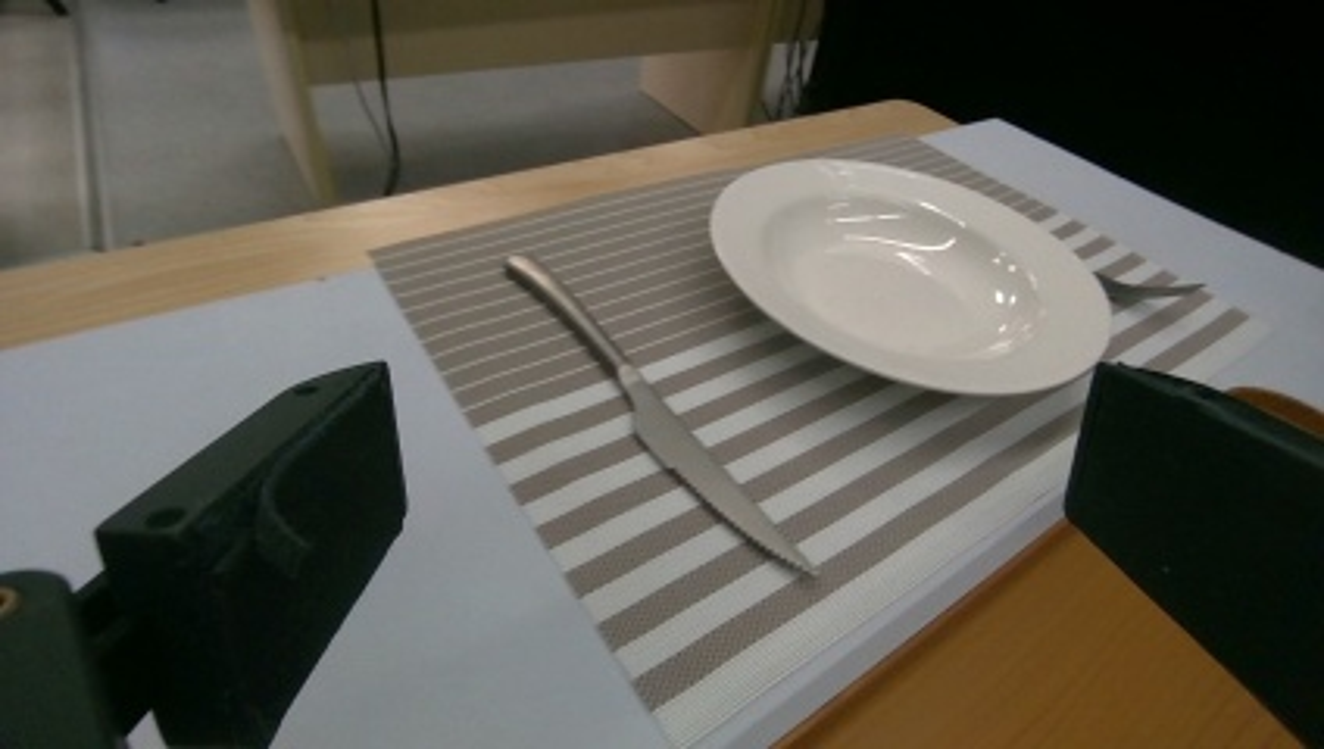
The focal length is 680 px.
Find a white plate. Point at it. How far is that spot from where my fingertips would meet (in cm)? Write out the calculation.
Where the fingertips would meet: at (722, 386), depth: about 11.2 cm
White plate: at (897, 269), depth: about 41.0 cm
Forward = object depth - fingertip depth = 41.0 - 11.2 = 29.8 cm
Right of the fingertips: about 13.3 cm
Down from the fingertips: about -6.6 cm
Straight-line distance = sqrt(forward^2 + right^2 + down^2) = sqrt(29.8^2 + 13.3^2 + (-6.6)^2) = 33.3 cm
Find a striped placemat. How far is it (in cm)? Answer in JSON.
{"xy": [894, 472], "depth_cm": 29.8}
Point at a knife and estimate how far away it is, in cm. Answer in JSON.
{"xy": [663, 432], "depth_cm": 29.8}
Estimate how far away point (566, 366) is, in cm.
32.4
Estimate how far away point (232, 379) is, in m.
0.296
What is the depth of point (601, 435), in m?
0.295
